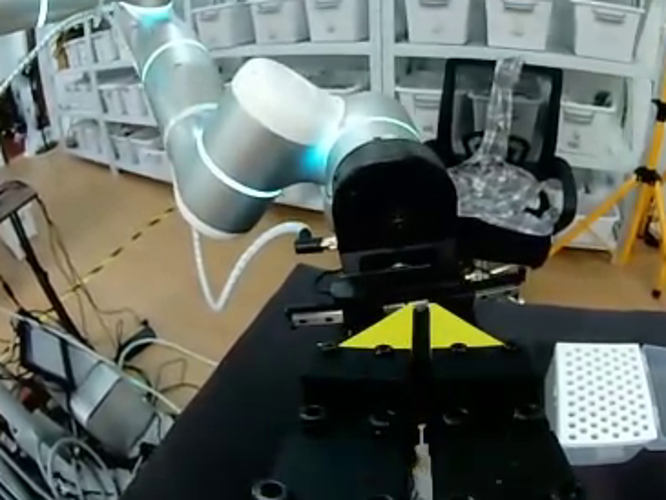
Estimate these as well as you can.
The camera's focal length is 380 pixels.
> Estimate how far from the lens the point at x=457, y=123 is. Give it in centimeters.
Looks like 130.3 cm.
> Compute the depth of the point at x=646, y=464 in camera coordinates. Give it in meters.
I'd say 0.262 m.
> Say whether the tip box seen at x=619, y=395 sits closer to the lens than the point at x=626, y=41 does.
Yes.
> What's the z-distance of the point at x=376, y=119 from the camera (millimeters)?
Depth: 328 mm.
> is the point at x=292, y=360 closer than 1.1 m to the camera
Yes.
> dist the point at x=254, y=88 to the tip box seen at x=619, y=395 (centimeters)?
44.2 cm or so.
